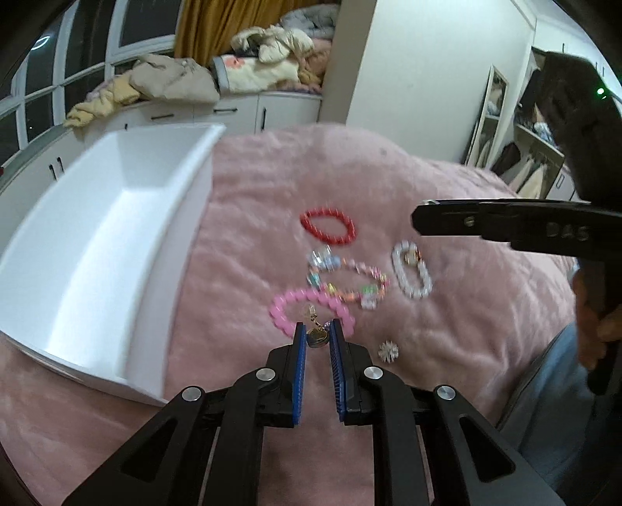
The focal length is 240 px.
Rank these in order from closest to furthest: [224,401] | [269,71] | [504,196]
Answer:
[224,401]
[504,196]
[269,71]

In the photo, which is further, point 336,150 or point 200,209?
point 336,150

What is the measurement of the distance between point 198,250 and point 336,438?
223 mm

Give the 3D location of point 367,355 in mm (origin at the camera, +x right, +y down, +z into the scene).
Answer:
(22, 35, 92)

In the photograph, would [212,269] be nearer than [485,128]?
Yes

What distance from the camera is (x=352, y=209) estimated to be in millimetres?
330

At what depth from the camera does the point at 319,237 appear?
0.298m

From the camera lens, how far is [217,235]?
257mm

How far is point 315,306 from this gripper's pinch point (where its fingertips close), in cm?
10.2

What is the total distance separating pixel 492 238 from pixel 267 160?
366mm

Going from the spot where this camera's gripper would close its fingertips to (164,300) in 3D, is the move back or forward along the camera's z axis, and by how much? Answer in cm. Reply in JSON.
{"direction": "forward", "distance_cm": 2.8}

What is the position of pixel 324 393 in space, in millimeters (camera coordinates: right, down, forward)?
(8, 95, 166)

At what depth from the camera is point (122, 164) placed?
0.790 feet

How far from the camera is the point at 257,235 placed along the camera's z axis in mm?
270

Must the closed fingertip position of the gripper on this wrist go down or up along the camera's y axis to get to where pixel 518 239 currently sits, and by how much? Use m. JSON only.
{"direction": "up", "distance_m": 0.047}

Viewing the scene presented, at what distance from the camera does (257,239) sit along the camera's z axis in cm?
26.7

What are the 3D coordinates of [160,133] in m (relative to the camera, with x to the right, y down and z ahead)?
(-0.199, -0.176, 0.227)

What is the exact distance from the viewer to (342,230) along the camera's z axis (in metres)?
0.312

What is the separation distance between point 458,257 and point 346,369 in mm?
259

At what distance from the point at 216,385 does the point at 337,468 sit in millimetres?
110

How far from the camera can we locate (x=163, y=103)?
0.833 m

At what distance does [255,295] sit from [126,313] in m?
0.138

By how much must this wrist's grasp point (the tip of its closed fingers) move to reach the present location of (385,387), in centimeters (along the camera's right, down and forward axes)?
(2.4, 0.4, -6.1)

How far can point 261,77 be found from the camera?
929mm

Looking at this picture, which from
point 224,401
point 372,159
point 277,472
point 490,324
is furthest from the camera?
point 372,159

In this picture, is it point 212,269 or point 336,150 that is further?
point 336,150

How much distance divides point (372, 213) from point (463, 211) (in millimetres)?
221
